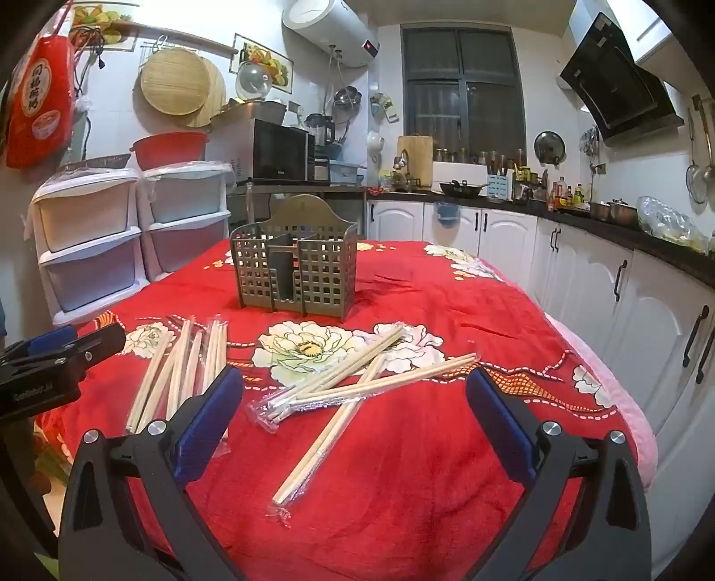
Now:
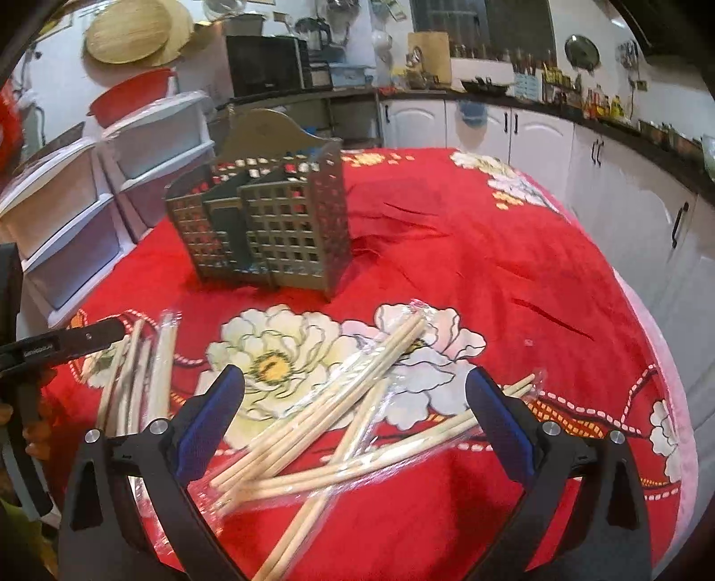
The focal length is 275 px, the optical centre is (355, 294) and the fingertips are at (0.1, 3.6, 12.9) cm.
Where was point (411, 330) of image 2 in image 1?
[397, 332]
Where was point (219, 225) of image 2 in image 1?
[272, 264]
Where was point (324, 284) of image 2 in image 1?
[341, 311]
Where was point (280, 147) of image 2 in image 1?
[316, 222]
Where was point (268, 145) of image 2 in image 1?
[306, 219]
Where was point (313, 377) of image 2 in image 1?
[337, 353]
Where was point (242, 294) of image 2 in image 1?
[278, 314]
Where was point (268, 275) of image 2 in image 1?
[301, 303]
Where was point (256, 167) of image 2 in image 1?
[296, 233]
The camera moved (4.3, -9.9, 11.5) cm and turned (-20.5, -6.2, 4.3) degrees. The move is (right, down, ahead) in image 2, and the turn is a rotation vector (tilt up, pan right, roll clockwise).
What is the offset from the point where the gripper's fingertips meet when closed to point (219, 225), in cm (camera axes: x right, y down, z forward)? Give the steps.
Same point in image 1: (272, 264)
Lens distortion: too large to triangulate
Depth by eye ≈ 22.5 cm
Right of the camera ≈ -12.5 cm
Down from the camera ≈ -6.3 cm
Offset = (right, down, depth) - fingertips = (-12.5, -6.3, 22.5) - (0.1, 3.6, 12.9) = (-12.6, -9.9, 9.6) cm
Between the fingers? no
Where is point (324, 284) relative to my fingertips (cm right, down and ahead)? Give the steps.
Same point in image 1: (341, 311)
Lens distortion: small
With the camera's turn undone = (341, 311) rotated by (20.5, 6.2, -4.3) degrees = (369, 210)
Shift in y = 210 - 284 = -74 px
Pixels from centre = 210 - 294 = -84 px
Depth = (focal length × move down - pixels from centre × move ahead) / shift = (275 × (-9.9) - (-84) × 11.5) / (-74) = (-2722.5 - (-966)) / (-74) = -1756.5 / (-74) = 23.7 cm
Right of the camera = (x - centre x) × depth / focal length = (324 - 355) × 23.7 / 275 = -2.7 cm
Down from the camera = (y - centre y) × depth / focal length = (284 - 294) × 23.7 / 275 = -0.9 cm
Offset = (right, down, depth) - fingertips = (-2.7, -0.9, 23.7) - (0.1, 3.6, 12.9) = (-2.8, -4.5, 10.8) cm
Between the fingers? no
